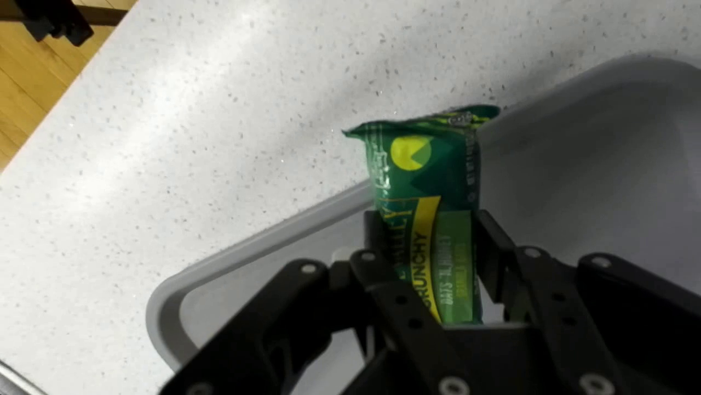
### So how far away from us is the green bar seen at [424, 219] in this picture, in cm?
15.5cm, roughly.

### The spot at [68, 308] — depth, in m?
The spot at [68, 308] sits about 0.342m away.

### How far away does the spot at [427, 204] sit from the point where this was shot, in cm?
15.4cm or so.

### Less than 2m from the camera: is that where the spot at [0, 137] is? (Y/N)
Y

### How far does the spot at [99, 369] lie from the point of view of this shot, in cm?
Around 36.6cm.

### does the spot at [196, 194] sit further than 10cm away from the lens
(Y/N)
Y

